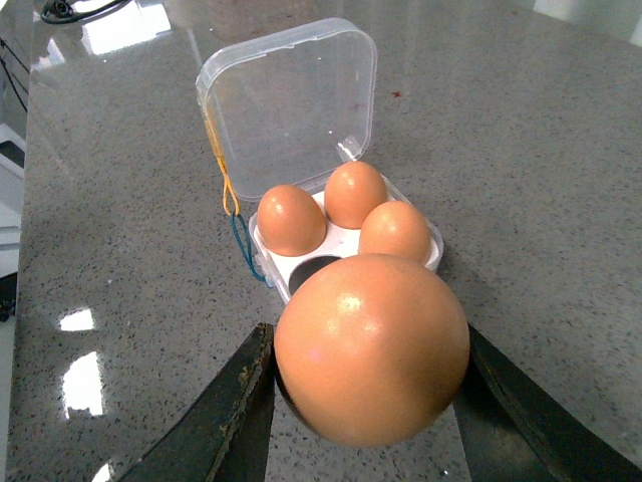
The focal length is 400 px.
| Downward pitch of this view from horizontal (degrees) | 46 degrees |
